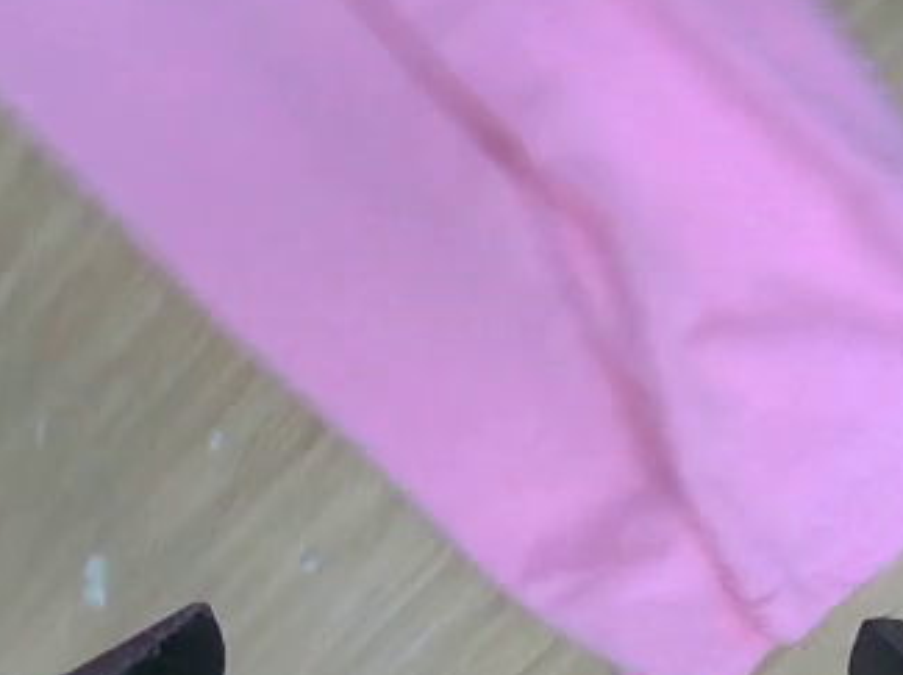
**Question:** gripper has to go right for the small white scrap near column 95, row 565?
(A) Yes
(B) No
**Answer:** B

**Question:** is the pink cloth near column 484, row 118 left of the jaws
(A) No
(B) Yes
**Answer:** B

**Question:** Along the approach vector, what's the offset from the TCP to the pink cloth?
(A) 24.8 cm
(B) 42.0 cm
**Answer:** A

